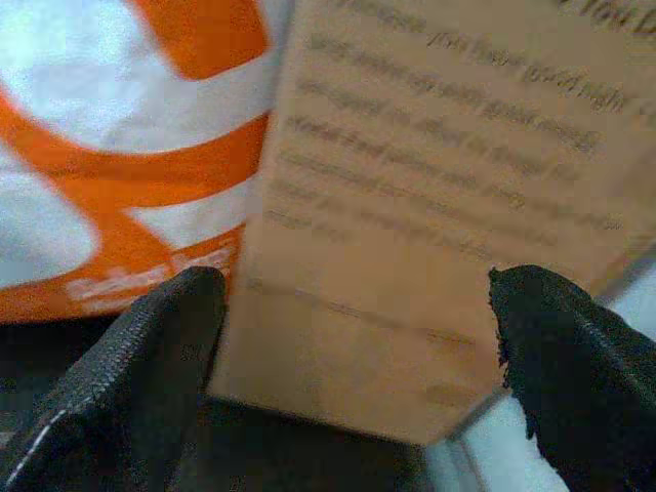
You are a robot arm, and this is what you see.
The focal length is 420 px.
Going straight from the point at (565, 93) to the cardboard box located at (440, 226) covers 0.067 m.
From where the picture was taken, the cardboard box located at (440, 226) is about 0.181 m away.
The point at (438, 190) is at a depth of 0.170 m.
